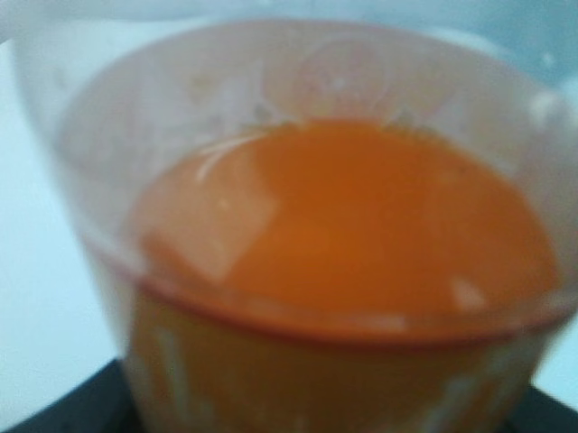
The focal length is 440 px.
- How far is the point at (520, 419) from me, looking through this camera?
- roughly 2.7 in
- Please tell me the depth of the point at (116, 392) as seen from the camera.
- roughly 3.0 in
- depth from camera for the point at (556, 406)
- roughly 2.8 in
